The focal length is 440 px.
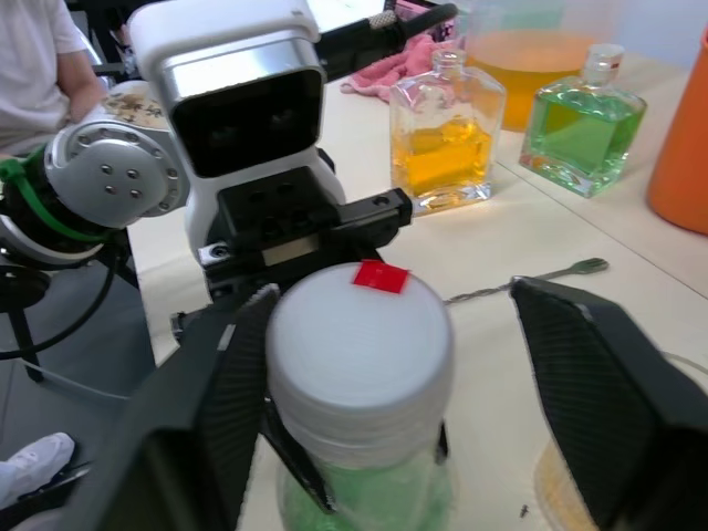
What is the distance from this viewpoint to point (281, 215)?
14.0cm

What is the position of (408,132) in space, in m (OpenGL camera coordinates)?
(0.049, 0.116, -0.383)

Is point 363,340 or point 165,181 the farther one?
point 165,181

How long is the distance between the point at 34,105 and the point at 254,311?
1.11 meters

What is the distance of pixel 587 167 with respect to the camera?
1.389 ft

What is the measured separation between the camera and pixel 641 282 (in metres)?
0.35

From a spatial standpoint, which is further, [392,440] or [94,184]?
[94,184]

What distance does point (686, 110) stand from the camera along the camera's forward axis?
349 millimetres

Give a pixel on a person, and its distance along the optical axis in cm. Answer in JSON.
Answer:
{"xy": [44, 55], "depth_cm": 91.3}

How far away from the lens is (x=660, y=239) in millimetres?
386

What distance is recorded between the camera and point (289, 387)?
0.09 m

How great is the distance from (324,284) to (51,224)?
0.21 metres

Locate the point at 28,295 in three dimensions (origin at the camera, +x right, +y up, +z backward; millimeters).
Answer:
(-200, -20, -267)

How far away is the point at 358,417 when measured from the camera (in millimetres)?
80

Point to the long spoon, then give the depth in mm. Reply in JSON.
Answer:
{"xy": [581, 268], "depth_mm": 363}

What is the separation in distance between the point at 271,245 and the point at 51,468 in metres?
1.15

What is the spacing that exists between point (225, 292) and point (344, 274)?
0.171 ft

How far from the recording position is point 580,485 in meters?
0.08

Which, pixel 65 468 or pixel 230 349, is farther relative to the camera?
pixel 65 468
